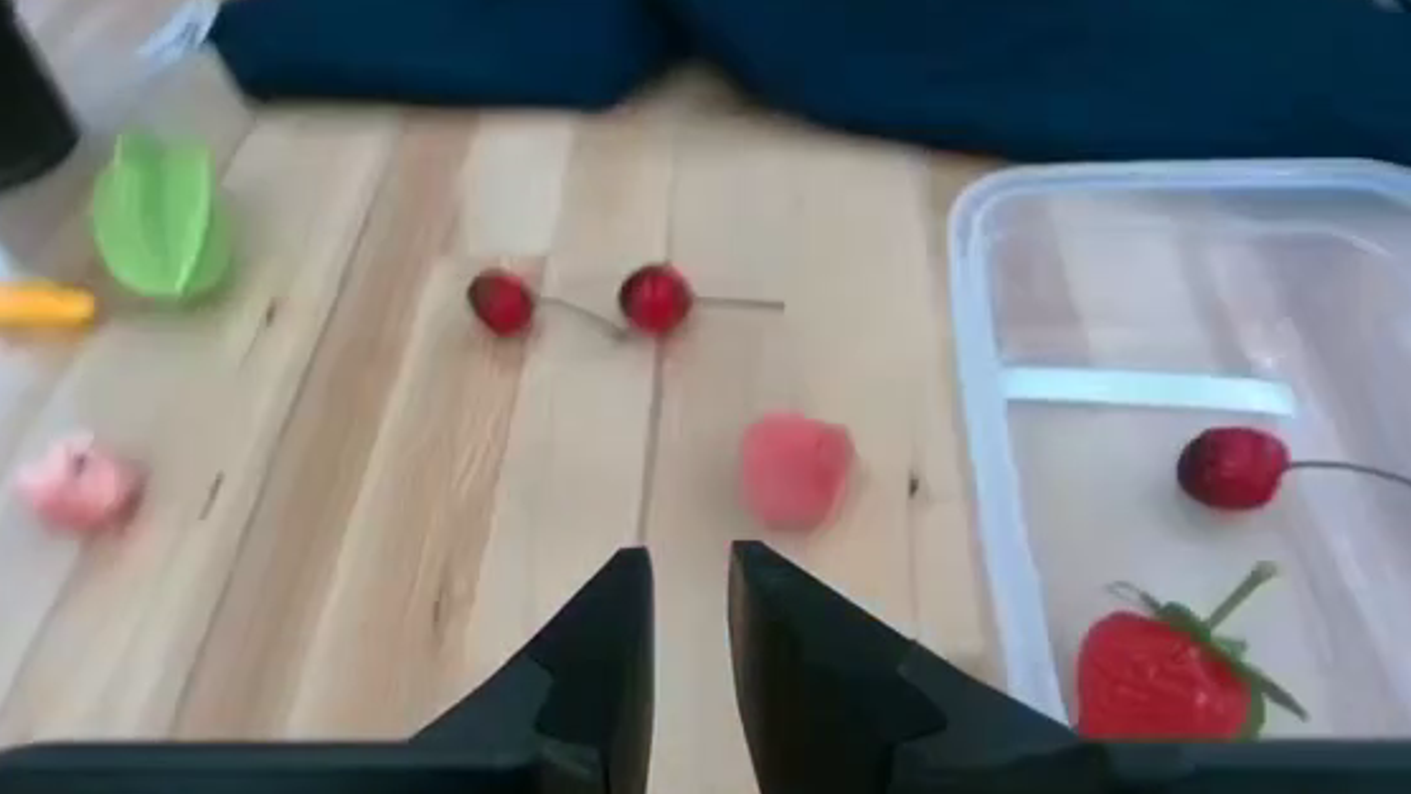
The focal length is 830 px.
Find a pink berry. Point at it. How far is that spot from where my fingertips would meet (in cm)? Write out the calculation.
Where the fingertips would meet: at (686, 581), depth ≈ 11.0 cm
Pink berry: at (798, 468), depth ≈ 22.1 cm
Forward = object depth − fingertip depth = 22.1 − 11.0 = 11.1 cm
Right of the fingertips ≈ 4.0 cm
Down from the fingertips ≈ -1.1 cm
Distance = √(forward² + right² + down²) = √(11.1² + 4.0² + (-1.1)²) = 11.8 cm
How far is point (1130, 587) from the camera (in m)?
0.210
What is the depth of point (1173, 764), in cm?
3.4
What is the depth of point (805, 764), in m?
0.075
